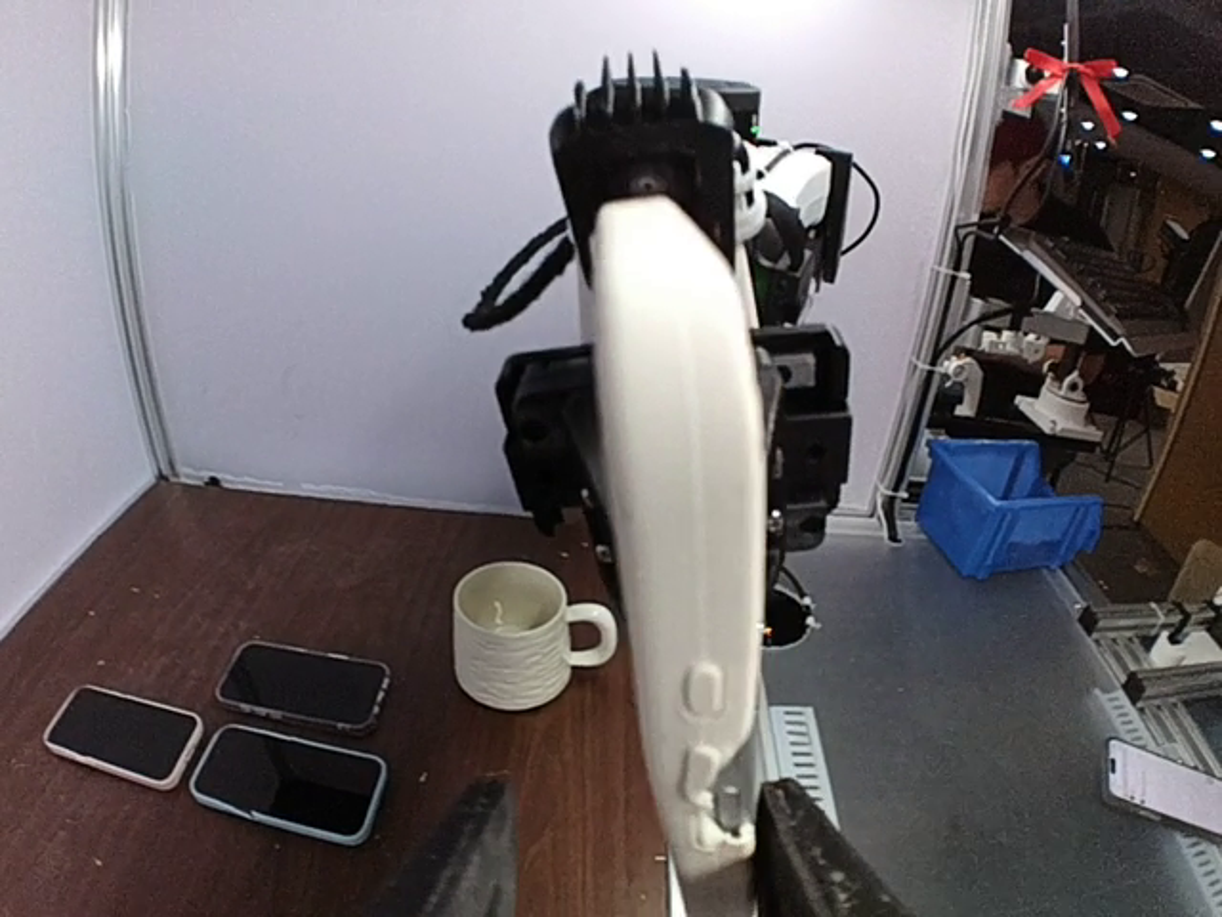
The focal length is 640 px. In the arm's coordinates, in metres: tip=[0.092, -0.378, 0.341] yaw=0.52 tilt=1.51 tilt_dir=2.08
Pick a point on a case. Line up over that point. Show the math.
Case: at (680, 535)
Spot straight below the gripper: (634, 811)
Error right in the picture: about 0.001 m
Error up in the picture: about -0.002 m
Picture right, in the arm's axes = (cos(yaw), sin(yaw)) = (cos(0.52), sin(0.52)) = (0.868, 0.497)
Picture up, in the arm's axes = (-sin(yaw), cos(yaw)) = (-0.497, 0.868)
Move = error right * picture right + error up * picture up = 0.001 * (0.868, 0.497) + (-0.002) * (-0.497, 0.868) = (0.002, -0.001) m
Target = tip + move = (0.092, -0.378) + (0.002, -0.001) = (0.094, -0.379) m
Distance to move = sqrt(0.002^2 + (-0.001)^2) = 0.002 m
Lined up before moving (within 0.02 m)? 0.002 < 0.02, so yes
